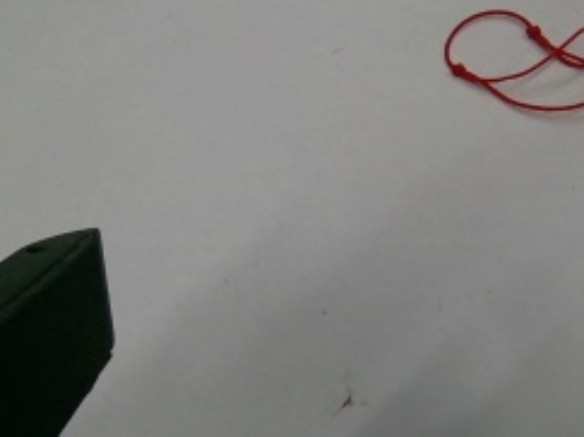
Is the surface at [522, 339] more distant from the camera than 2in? Yes.
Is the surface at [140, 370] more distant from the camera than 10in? No.
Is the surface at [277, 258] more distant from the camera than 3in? Yes.
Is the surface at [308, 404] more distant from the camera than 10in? No.
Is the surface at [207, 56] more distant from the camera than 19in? No.
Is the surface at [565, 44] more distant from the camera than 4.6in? Yes.
